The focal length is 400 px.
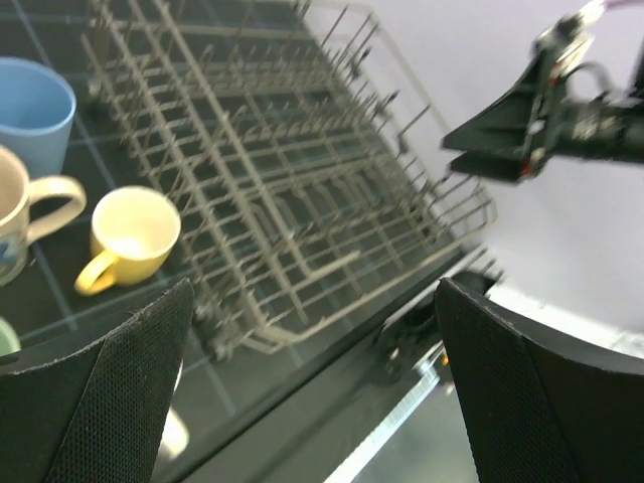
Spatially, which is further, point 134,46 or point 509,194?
point 509,194

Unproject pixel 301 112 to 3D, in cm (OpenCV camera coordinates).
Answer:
(-4.1, -25.1, 75.2)

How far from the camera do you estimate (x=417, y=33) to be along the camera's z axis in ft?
2.632

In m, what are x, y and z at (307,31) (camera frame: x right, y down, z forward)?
(-0.035, -0.485, 0.897)

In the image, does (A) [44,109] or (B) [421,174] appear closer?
(A) [44,109]

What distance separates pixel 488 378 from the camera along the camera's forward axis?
0.348ft

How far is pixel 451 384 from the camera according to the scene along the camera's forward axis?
2.095 ft

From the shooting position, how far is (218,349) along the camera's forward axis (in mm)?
451

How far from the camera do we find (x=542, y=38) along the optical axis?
0.392 m

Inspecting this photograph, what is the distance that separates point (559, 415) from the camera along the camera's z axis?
0.075 metres

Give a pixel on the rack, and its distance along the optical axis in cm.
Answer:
(283, 171), 65.4 cm

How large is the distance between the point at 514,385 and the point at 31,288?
0.474m

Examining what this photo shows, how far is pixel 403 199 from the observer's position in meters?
0.760

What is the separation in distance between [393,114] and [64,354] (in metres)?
0.903

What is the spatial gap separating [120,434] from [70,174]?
0.485 metres

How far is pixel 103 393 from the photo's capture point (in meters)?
0.088

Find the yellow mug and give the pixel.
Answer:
(132, 243)

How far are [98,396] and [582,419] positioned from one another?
0.097m

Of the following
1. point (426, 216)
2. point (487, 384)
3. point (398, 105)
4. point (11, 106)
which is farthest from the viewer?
point (398, 105)
